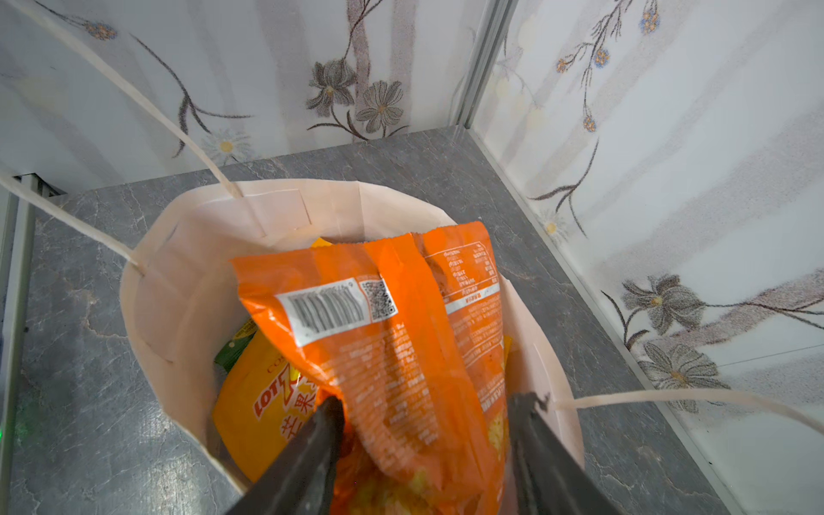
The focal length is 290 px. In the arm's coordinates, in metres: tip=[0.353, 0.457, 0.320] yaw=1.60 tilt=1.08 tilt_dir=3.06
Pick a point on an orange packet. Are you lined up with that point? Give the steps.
Orange packet: at (391, 320)
Where the gripper would land if lowered vertically: (417, 417)
Gap right in the picture ~ -0.011 m
Gap up in the picture ~ 0.029 m
Picture right, in the arm's axes = (cos(yaw), sin(yaw)) = (cos(1.60), sin(1.60)) = (-0.029, 1.000)
Picture up, in the arm's axes = (-sin(yaw), cos(yaw)) = (-1.000, -0.029)
Move = gap right * picture right + gap up * picture up = -0.011 * (-0.029, 1.000) + 0.029 * (-1.000, -0.029) = (-0.029, -0.012) m
New position = tip + move = (0.353, 0.457) + (-0.029, -0.012) = (0.324, 0.445) m
Distance to move = sqrt((-0.029)**2 + (-0.012)**2) = 0.031 m
Lined up (within 0.02 m)? 0.031 >= 0.02, so no
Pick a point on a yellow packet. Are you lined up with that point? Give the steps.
Yellow packet: at (249, 402)
Where the gripper would land if lowered vertically: (417, 417)
Gap right in the picture ~ -0.080 m
Gap up in the picture ~ 0.013 m
Picture right, in the arm's axes = (cos(yaw), sin(yaw)) = (cos(1.60), sin(1.60)) = (-0.029, 1.000)
Picture up, in the arm's axes = (-sin(yaw), cos(yaw)) = (-1.000, -0.029)
Move = gap right * picture right + gap up * picture up = -0.080 * (-0.029, 1.000) + 0.013 * (-1.000, -0.029) = (-0.011, -0.080) m
New position = tip + move = (0.353, 0.457) + (-0.011, -0.080) = (0.342, 0.377) m
Distance to move = sqrt((-0.011)**2 + (-0.080)**2) = 0.081 m
Lined up (within 0.02 m)? 0.081 >= 0.02, so no
